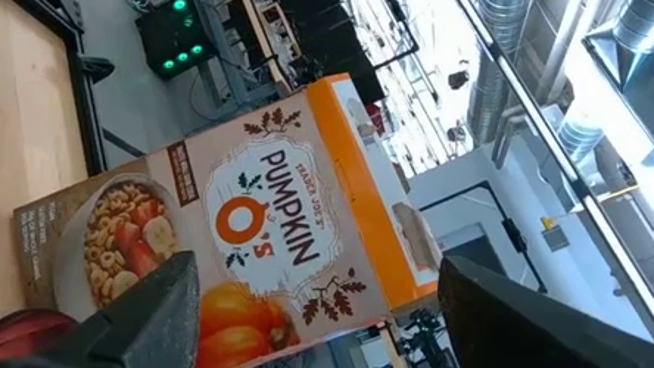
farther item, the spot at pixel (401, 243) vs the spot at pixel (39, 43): The spot at pixel (39, 43)
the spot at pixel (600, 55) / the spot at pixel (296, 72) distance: 1926mm
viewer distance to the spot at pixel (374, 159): 369mm
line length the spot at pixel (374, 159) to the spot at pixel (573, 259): 4899mm
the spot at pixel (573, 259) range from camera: 4660mm
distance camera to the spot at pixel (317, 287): 348mm
